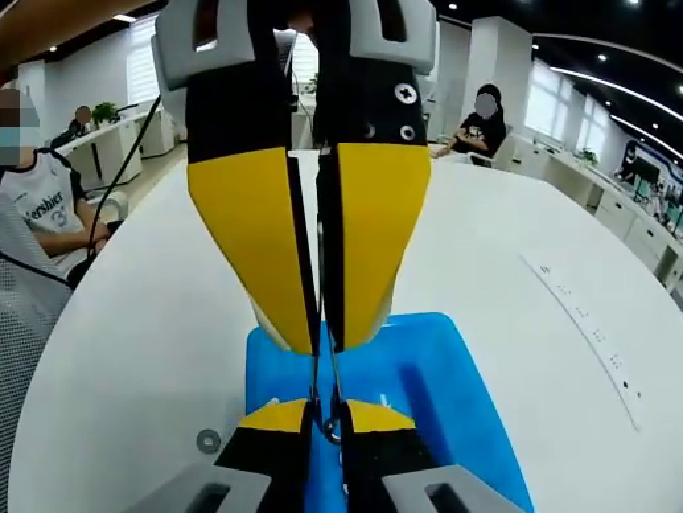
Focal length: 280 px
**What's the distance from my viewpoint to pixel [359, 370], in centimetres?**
17.5 centimetres

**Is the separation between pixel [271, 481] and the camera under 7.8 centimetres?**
Yes

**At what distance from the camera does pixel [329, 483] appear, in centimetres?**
11.6 centimetres

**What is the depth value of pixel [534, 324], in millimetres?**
232 millimetres

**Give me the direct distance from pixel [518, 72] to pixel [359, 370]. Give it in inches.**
187.9 inches

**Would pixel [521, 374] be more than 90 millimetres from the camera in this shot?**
Yes

